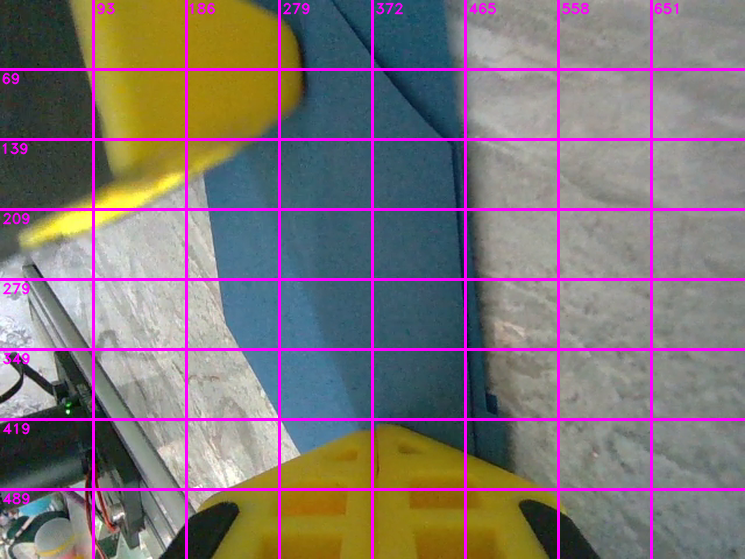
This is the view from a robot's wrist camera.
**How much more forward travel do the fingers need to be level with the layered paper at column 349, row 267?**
around 1.4cm

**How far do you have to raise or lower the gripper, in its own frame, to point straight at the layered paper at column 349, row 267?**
3.5cm up

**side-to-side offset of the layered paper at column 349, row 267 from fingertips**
0.6cm left

